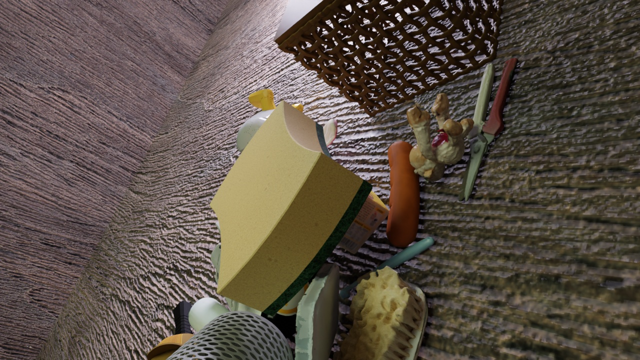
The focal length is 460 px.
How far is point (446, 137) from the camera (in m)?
0.537
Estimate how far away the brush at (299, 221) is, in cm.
59.4
